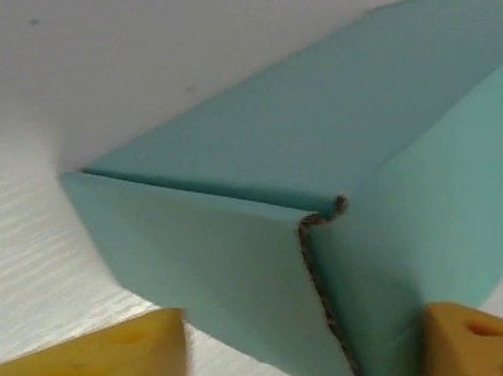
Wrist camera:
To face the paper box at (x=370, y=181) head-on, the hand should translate 10 mm to the right and 33 mm up.
